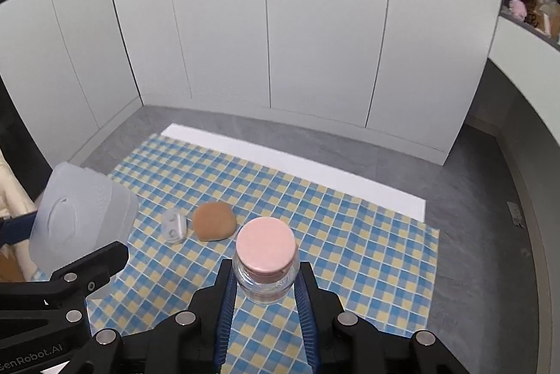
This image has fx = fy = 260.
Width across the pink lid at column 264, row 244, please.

approx. 2.1 cm

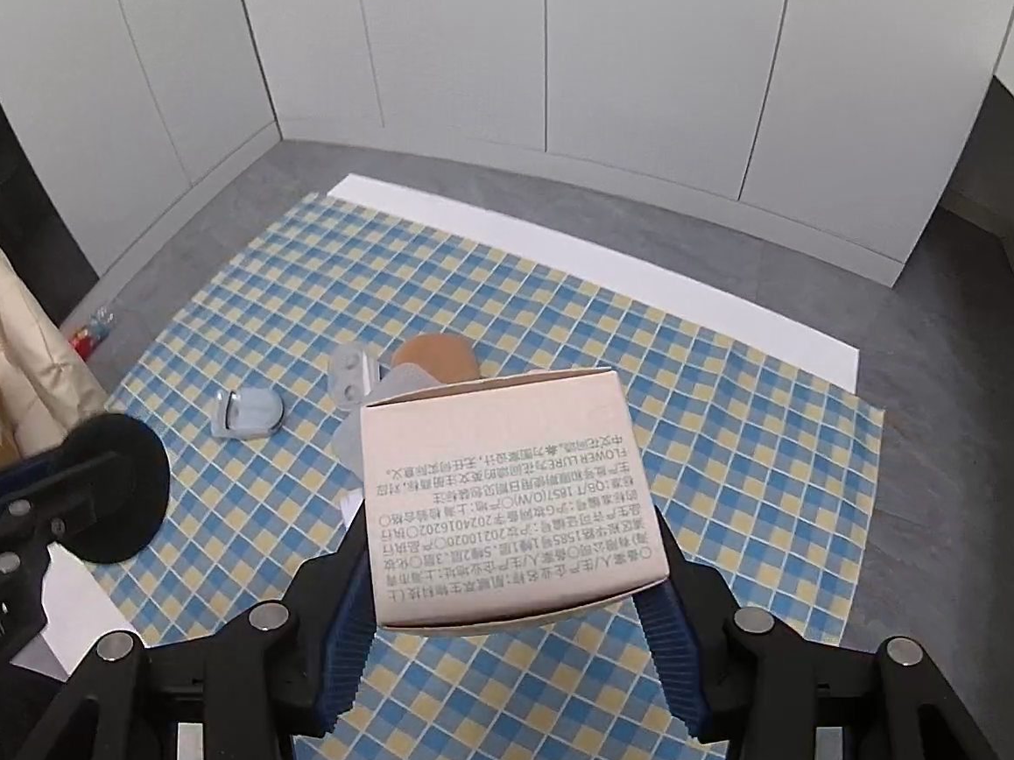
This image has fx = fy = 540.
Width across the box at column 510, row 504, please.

approx. 5.0 cm

